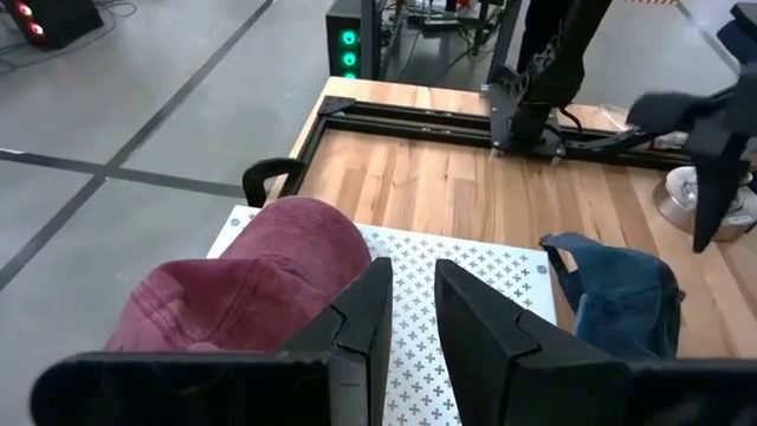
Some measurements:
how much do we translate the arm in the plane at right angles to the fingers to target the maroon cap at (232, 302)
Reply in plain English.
Roughly 11.1 cm left and 8.7 cm down.
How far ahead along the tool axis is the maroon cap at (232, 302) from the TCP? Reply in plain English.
12.6 cm.
